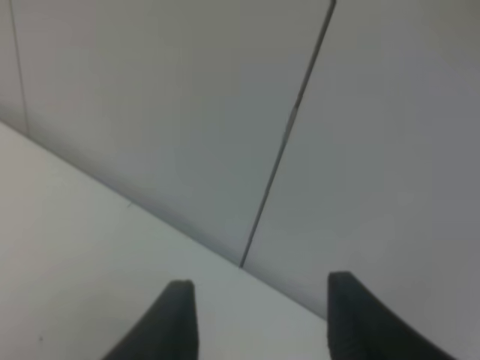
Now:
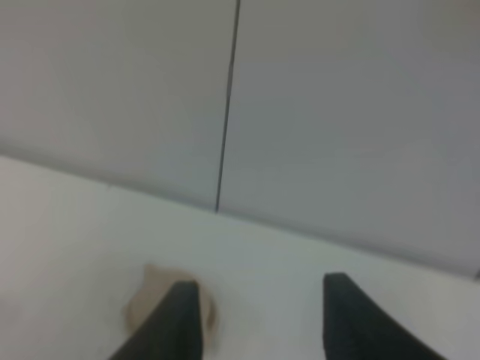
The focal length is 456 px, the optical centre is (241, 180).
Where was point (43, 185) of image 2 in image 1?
[53, 184]
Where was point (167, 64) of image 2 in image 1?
[206, 89]
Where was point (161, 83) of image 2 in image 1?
[196, 108]
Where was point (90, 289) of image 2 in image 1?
[62, 331]
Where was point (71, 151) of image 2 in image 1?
[91, 151]
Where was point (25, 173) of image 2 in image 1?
[38, 165]
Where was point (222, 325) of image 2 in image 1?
out of view
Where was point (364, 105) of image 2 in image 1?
[444, 201]
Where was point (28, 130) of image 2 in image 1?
[51, 118]
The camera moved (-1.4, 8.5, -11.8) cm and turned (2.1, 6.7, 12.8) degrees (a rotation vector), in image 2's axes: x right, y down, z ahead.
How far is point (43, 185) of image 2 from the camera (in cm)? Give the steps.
Match in image 1: (53, 184)
Lens distortion: small
With the camera's turn undone = (53, 184) rotated by (-2.1, -6.7, -12.8) degrees = (-5, 252)
Disparity in y = 252 - 185 = 67 px
Pixels from centre = 252 - 180 = 72 px
Depth = (focal length * move down - pixels from centre * move ahead) / disparity = (456 * 8.5 - 72 * (-11.8)) / 67 = (3876 - (-849.6)) / 67 = 4725.6 / 67 = 70.5 cm
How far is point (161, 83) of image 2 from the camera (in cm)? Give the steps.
Match in image 1: (196, 108)
Lens distortion: small
With the camera's turn undone = (196, 108) rotated by (-2.1, -6.7, -12.8) degrees = (129, 142)
Disparity in y = 142 - 83 = 59 px
Pixels from centre = 142 - 180 = -38 px
Depth = (focal length * move down - pixels from centre * move ahead) / disparity = (456 * 8.5 - (-38) * (-11.8)) / 59 = (3876 - 448.4) / 59 = 3427.6 / 59 = 58.1 cm
